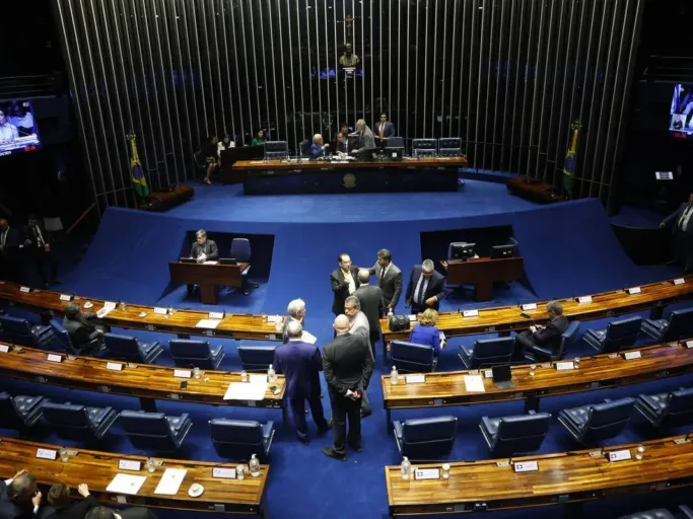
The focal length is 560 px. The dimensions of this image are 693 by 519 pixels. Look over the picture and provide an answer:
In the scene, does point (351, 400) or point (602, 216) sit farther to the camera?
point (602, 216)

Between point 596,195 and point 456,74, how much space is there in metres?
5.27

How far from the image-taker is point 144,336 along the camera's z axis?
8.66 meters

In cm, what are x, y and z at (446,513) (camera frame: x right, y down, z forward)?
(79, 201, 442)

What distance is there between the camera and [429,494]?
176 inches

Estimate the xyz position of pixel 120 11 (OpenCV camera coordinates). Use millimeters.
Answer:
(-4963, -5441, 12252)

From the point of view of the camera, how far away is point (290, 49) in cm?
1513

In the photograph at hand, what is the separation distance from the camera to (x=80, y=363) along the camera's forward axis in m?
6.56

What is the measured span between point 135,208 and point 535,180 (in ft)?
29.5

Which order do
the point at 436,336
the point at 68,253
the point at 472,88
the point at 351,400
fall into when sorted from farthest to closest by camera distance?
1. the point at 472,88
2. the point at 68,253
3. the point at 436,336
4. the point at 351,400

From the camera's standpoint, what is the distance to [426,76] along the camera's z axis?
50.1 feet

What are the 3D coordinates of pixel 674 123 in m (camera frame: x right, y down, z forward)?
(6.11, -2.54, 10.45)

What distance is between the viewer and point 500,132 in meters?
14.7

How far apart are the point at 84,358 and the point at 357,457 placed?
347 centimetres

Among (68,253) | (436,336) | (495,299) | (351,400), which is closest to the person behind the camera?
(351,400)

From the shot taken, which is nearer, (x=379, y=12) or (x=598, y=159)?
(x=598, y=159)

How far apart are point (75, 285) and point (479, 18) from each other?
11.4 metres

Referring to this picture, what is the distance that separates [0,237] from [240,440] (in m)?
7.07

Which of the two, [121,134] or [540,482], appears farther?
[121,134]

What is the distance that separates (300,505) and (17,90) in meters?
11.9

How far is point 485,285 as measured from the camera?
9.51m

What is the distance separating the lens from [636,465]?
4737 mm

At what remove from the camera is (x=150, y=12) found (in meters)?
12.9
